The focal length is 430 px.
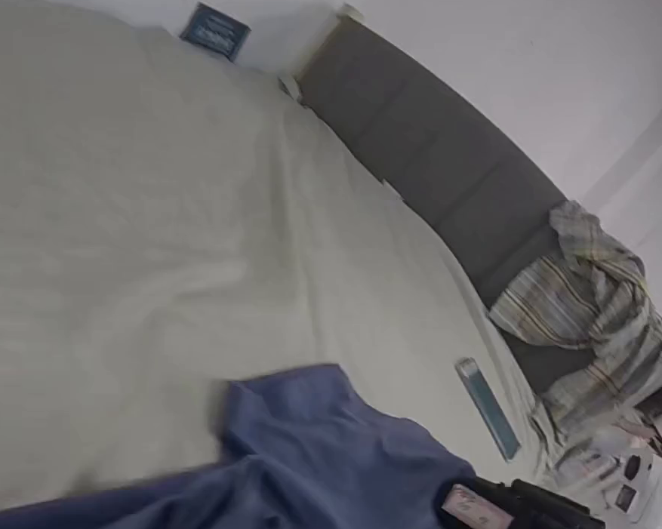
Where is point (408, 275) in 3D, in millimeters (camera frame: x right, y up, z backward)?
(127, -15, -704)

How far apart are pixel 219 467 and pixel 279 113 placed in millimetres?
787

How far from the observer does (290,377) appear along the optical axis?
332 mm

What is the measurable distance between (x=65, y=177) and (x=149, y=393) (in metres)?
0.205

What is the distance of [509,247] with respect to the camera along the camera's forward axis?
0.842 m

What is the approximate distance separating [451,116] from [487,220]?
0.829ft

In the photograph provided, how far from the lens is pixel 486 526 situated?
0.207 metres

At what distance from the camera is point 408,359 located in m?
0.523

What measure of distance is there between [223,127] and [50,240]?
16.45 inches

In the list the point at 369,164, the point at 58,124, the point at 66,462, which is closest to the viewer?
the point at 66,462

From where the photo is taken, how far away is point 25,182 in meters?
0.270

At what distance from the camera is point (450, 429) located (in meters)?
0.497

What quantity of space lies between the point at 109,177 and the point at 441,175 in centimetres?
75.9

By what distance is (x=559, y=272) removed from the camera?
0.761 meters

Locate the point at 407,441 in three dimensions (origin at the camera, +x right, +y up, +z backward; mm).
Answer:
(66, -134, -321)

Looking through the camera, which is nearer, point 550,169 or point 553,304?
point 553,304

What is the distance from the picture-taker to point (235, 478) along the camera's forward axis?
8.48 inches

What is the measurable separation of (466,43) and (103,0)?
4.524ft

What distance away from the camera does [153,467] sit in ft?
0.662

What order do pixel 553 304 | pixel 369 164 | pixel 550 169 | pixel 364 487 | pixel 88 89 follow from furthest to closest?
pixel 550 169 → pixel 369 164 → pixel 553 304 → pixel 88 89 → pixel 364 487

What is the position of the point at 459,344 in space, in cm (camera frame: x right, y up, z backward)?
(21.2, -12.0, -68.4)

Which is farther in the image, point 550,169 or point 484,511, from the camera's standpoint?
point 550,169

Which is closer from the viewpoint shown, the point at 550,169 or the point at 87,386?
the point at 87,386
